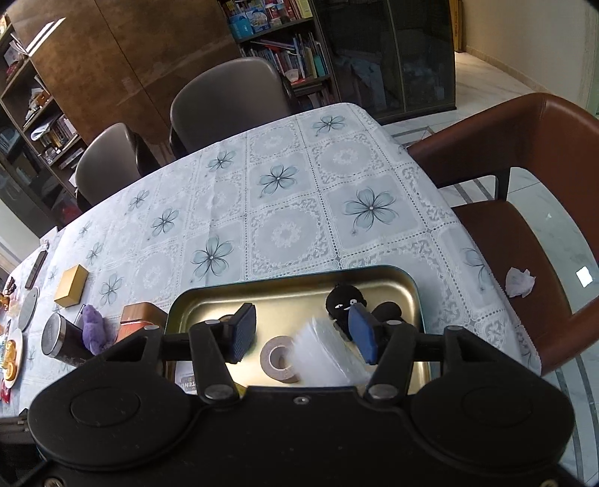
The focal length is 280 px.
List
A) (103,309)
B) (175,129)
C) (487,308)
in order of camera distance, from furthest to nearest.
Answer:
(175,129) → (103,309) → (487,308)

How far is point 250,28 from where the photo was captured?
1.189 meters

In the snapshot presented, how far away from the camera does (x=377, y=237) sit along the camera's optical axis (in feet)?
1.190

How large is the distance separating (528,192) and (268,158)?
1.454 meters

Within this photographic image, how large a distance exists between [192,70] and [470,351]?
1.716 meters

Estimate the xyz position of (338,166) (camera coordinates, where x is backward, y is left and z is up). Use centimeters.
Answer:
(-46.9, -6.2, 13.9)

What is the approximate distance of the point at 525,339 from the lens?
0.252 meters

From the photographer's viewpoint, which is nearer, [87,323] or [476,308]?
[476,308]

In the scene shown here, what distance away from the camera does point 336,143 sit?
511mm

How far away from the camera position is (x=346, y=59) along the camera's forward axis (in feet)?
4.807

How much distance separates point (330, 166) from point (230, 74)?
0.849 metres

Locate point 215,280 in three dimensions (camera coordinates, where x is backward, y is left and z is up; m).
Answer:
(-0.400, 0.129, -0.049)

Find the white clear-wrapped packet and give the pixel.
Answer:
(322,356)

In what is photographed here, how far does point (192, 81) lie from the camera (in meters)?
0.994

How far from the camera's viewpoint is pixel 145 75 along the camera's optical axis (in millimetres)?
1194

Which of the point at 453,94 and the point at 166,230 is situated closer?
the point at 166,230

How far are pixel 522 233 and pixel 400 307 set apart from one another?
1.982 ft

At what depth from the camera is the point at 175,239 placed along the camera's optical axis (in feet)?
1.593
